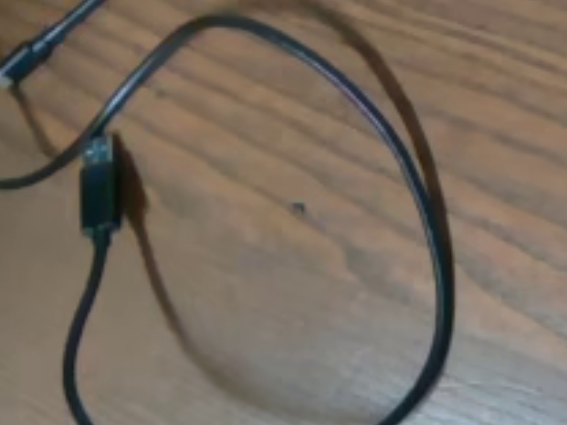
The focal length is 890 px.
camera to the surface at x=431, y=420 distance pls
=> 289 millimeters.
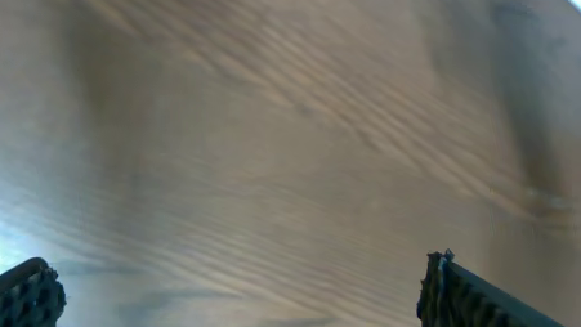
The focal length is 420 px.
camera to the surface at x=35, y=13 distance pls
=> 290 millimeters.
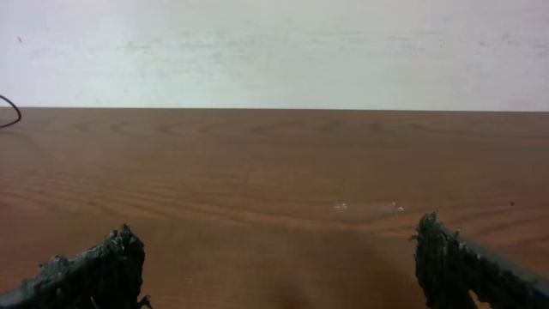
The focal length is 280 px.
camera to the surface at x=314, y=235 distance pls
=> 313 millimeters.
